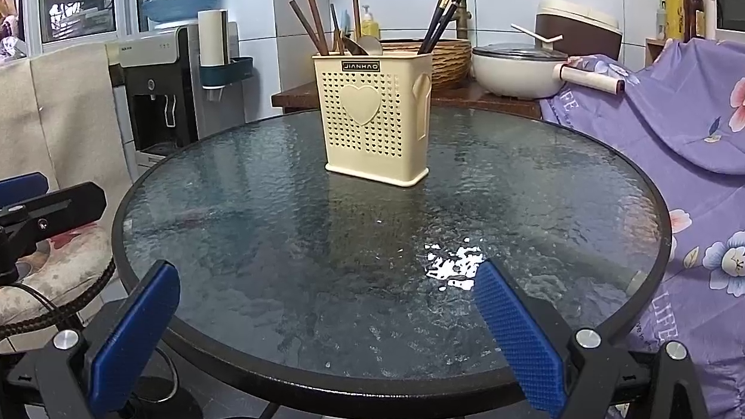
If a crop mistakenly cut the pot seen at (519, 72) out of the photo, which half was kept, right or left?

left

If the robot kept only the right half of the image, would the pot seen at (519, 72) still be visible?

yes

